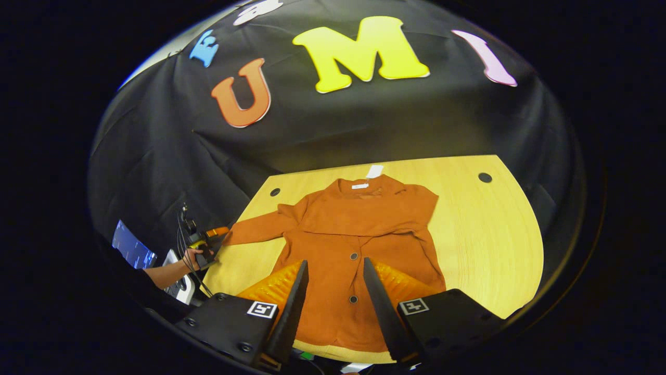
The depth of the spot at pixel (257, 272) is 431 mm.
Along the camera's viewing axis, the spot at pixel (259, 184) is 886 mm out.
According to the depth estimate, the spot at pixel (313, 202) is 594 mm from the camera.
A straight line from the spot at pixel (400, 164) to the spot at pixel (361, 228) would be 353 mm long.
